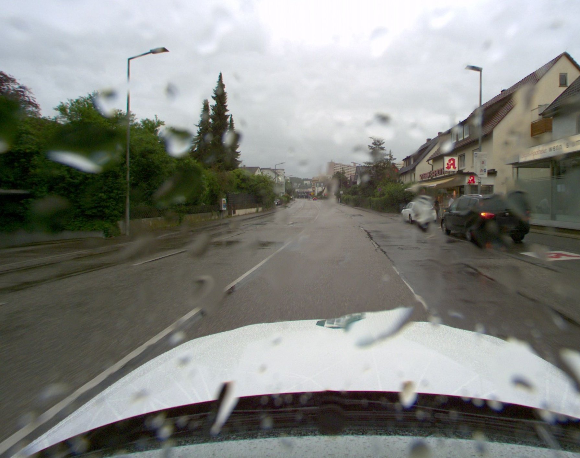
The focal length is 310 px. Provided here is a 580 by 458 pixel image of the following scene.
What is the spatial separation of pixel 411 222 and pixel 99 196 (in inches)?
670

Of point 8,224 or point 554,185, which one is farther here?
point 8,224

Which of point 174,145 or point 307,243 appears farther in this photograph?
point 174,145

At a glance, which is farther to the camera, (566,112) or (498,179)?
(498,179)

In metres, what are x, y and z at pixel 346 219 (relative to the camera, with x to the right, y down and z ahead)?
(4.90, -0.82, 25.91)

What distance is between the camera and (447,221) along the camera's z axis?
13177mm

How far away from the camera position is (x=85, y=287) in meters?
6.69

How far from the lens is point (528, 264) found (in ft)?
21.8

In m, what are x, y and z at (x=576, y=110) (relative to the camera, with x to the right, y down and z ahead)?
(13.54, -5.44, 12.53)

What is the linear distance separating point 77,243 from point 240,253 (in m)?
9.29

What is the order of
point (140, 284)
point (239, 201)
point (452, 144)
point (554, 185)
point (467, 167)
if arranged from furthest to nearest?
1. point (239, 201)
2. point (452, 144)
3. point (467, 167)
4. point (554, 185)
5. point (140, 284)

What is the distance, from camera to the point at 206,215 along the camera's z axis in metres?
26.5

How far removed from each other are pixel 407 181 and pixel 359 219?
78.4 ft

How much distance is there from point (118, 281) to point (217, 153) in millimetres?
32137

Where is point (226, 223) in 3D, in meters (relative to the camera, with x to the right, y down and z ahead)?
(-4.54, -0.51, 24.77)

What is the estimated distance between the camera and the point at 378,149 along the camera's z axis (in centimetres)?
5451

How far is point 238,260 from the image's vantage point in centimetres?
868

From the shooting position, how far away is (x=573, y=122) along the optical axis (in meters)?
12.8

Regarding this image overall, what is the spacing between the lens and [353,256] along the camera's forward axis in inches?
342

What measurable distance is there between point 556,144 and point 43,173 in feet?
67.7

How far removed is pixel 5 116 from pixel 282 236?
1445 cm

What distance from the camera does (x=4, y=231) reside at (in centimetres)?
1577

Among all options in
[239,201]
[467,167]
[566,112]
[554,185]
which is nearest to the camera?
[554,185]
